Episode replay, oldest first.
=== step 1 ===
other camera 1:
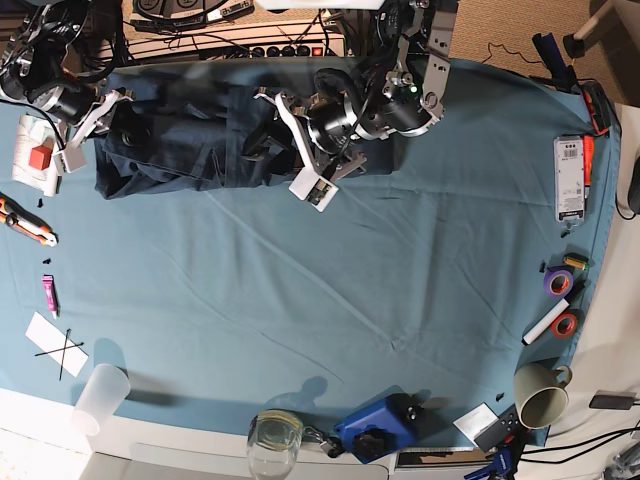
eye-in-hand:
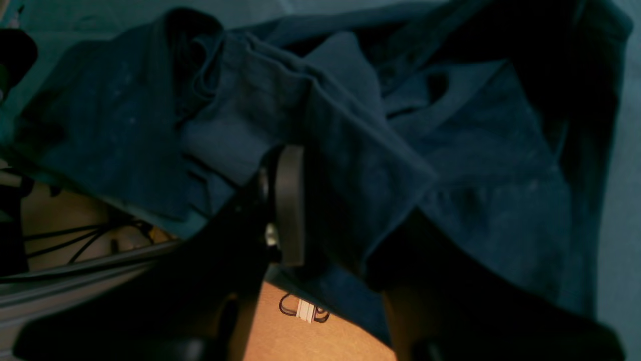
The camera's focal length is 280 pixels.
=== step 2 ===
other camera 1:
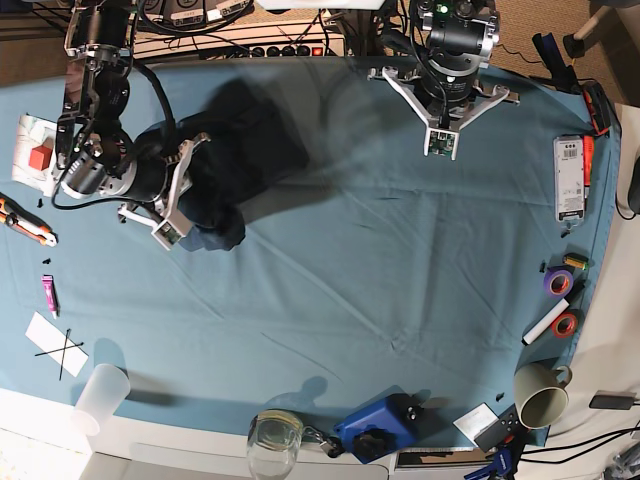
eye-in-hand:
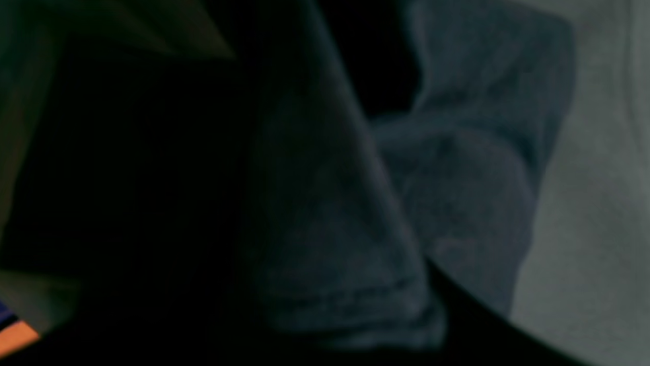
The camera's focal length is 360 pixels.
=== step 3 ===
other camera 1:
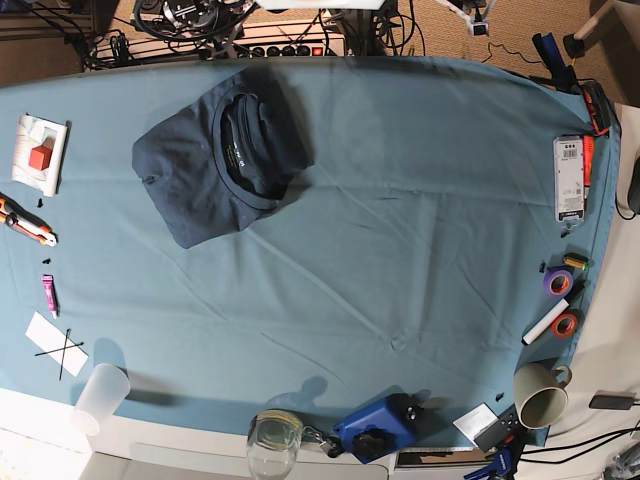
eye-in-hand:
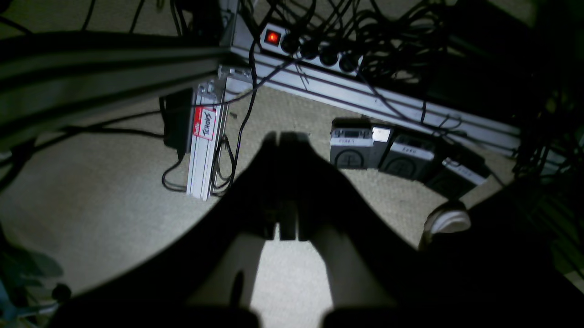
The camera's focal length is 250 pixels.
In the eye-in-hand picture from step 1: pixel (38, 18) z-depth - 34 centimeters
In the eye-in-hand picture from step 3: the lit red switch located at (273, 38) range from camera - 44 centimeters
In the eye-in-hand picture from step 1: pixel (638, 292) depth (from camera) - 12 centimeters
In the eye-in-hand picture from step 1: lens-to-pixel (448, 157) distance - 13 centimeters
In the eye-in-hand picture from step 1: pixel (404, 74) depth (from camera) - 13 centimeters
